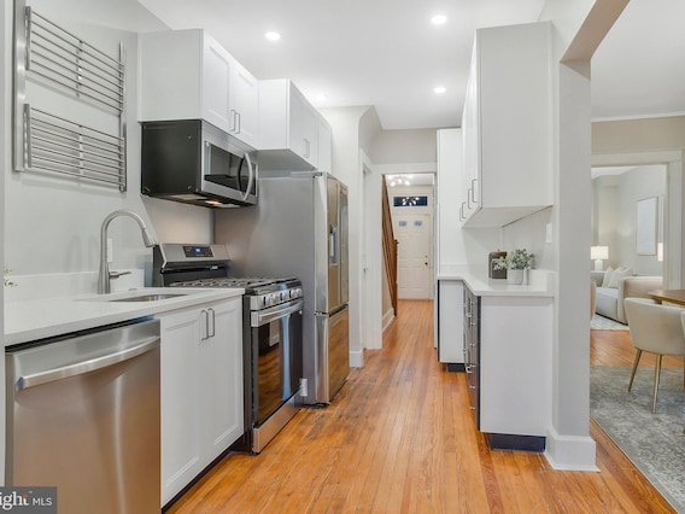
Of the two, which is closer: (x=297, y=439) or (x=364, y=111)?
(x=297, y=439)

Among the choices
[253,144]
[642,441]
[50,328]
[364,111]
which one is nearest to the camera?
[50,328]

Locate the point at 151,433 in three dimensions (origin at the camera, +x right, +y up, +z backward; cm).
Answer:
(-72, -67, -158)

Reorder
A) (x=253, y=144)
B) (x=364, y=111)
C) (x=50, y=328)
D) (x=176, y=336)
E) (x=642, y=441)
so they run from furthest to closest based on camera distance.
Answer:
1. (x=364, y=111)
2. (x=253, y=144)
3. (x=642, y=441)
4. (x=176, y=336)
5. (x=50, y=328)

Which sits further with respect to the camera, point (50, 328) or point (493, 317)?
point (493, 317)

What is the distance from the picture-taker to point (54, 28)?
198 cm

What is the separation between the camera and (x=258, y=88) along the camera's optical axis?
3.22 meters

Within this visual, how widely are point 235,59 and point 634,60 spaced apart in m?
3.32

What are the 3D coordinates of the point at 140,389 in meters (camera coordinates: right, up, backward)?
(-0.73, -0.48, -1.53)

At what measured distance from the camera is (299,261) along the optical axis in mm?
2974

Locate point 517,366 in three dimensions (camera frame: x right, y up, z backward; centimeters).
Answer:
(101, -63, -232)

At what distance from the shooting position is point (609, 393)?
3.13 metres

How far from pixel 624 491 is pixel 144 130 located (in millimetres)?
3188

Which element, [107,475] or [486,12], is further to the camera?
[486,12]

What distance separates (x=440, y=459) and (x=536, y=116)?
201 centimetres

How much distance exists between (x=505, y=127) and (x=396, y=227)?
7.35 m

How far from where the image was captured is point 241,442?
2352 mm

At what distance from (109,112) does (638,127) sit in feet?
17.8

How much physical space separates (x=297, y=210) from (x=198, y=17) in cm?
141

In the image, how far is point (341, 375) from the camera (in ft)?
11.2

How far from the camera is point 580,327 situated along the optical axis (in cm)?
215

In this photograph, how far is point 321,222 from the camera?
9.72ft

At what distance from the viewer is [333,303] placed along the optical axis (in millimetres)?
3185
